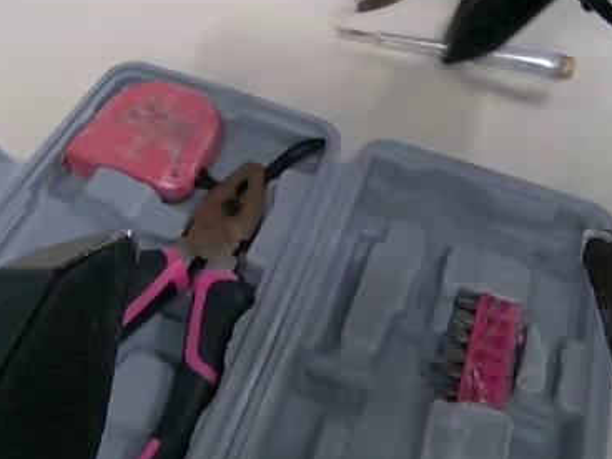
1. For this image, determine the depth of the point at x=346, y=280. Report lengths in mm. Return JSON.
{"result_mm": 265}
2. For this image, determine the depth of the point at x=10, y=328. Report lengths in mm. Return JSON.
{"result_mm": 65}
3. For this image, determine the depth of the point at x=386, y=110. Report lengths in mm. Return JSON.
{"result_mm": 342}
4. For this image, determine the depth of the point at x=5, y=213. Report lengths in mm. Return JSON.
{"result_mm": 265}
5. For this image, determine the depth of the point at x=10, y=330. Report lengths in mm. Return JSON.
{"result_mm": 65}
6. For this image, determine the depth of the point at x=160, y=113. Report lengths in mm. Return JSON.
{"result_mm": 298}
